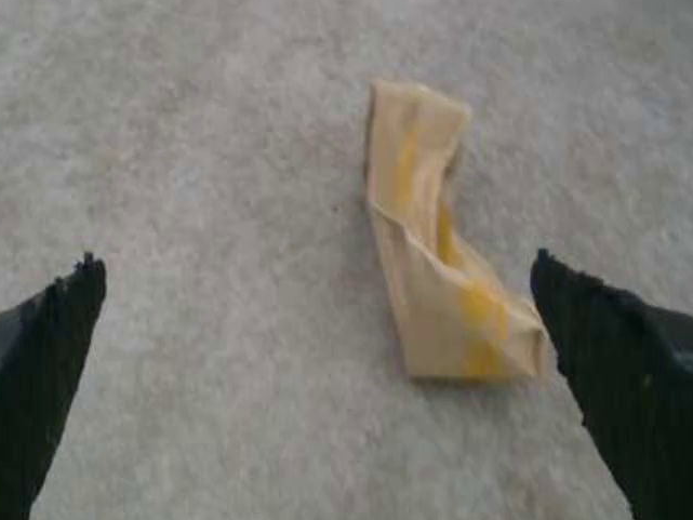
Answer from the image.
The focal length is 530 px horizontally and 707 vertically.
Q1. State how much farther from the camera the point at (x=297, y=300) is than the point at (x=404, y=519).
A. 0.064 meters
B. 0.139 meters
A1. A. 0.064 meters

